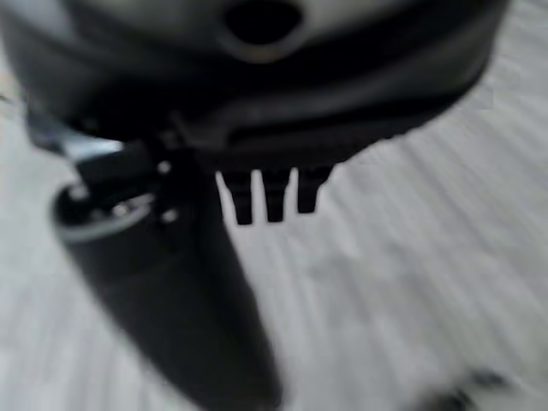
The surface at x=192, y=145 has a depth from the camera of 0.060 m.
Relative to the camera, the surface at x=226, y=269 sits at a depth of 0.097 m.
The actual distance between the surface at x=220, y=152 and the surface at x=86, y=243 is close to 0.046 m.
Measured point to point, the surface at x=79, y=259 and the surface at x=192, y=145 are 0.049 m apart.
